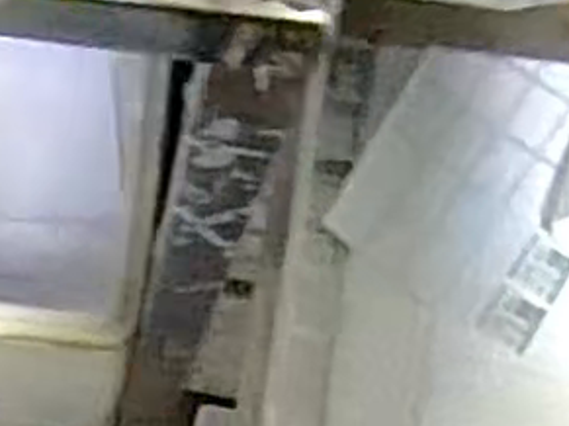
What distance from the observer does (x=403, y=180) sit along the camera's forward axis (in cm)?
59.9

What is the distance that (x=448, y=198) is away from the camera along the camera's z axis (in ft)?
1.98

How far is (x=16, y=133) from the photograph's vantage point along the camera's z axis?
99.6cm

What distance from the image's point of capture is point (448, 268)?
59.4 cm

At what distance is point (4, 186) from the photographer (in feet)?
3.28

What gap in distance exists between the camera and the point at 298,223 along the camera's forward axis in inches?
21.71

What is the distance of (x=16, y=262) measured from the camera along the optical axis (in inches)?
39.85

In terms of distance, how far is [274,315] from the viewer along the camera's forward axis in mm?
550

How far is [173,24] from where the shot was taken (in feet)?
1.18

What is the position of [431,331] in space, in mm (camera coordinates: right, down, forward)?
(62, 51, 585)
